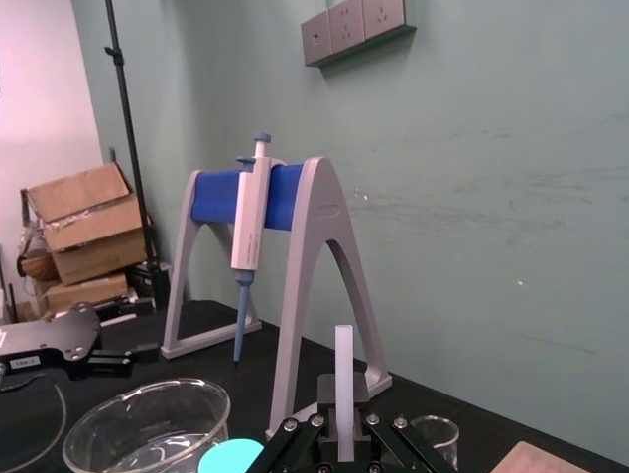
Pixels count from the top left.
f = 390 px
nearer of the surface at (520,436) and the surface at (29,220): the surface at (520,436)
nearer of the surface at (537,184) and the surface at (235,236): the surface at (235,236)
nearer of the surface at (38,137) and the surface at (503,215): the surface at (503,215)
